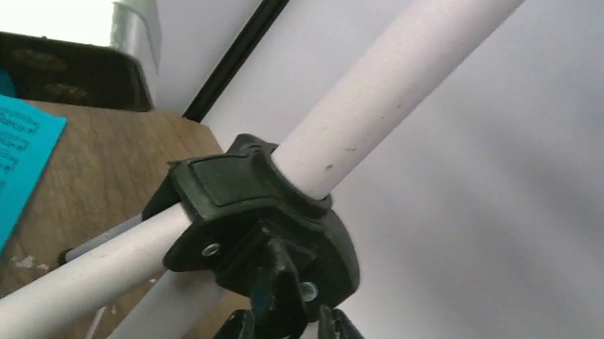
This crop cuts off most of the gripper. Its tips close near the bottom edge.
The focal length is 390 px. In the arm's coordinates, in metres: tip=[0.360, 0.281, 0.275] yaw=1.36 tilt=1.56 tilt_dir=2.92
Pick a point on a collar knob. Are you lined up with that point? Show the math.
Collar knob: at (276, 293)
Going straight down, the gripper lands: below the image
Gap right in the image: about -0.011 m
Gap up in the image: about -0.003 m
Image right, in the arm's axes = (cos(yaw), sin(yaw)) = (cos(1.36), sin(1.36)) = (0.209, 0.978)
Image up, in the arm's axes = (-sin(yaw), cos(yaw)) = (-0.978, 0.209)
Move = gap right * image right + gap up * image up = -0.011 * (0.209, 0.978) + (-0.003) * (-0.978, 0.209) = (0.001, -0.011) m
Goal = tip + move = (0.360, 0.281) + (0.001, -0.011) = (0.361, 0.270) m
Length of the move = sqrt(0.001^2 + (-0.011)^2) = 0.011 m
Lined up (within 0.02 m)? 0.011 < 0.02, so yes
